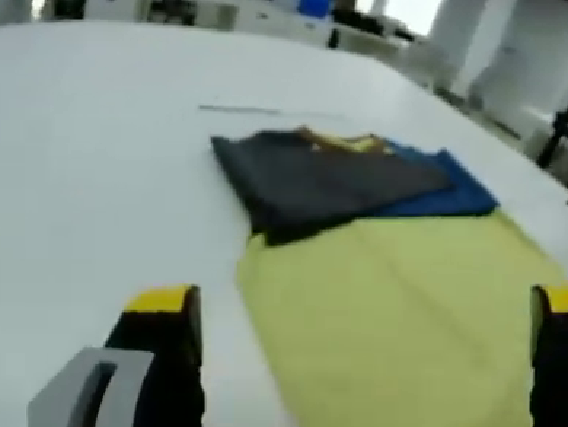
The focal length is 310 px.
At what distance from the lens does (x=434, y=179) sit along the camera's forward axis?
0.375m

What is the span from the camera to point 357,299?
216 millimetres

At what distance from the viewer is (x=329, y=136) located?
1.326 feet

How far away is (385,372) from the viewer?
0.563ft

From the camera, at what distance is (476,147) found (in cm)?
54.9

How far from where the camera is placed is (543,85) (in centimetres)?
282.9

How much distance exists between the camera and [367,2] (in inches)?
187.50

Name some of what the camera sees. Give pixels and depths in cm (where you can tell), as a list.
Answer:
- white table (31, 152)
- yellow template (402, 334): 19.6 cm
- folded garment (322, 184): 30.9 cm

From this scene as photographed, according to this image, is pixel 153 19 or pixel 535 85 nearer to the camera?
pixel 535 85

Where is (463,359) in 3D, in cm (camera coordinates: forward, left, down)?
(18.0, -12.0, 11.3)

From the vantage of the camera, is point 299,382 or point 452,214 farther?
point 452,214

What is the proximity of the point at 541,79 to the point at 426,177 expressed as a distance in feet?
14.606

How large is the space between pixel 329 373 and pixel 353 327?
41 millimetres

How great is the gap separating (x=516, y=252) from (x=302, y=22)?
2268mm

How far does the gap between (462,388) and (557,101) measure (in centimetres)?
456.3

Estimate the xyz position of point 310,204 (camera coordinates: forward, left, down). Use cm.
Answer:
(27.3, -2.4, -0.8)

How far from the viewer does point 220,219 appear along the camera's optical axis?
25.7cm

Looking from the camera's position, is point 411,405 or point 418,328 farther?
point 418,328
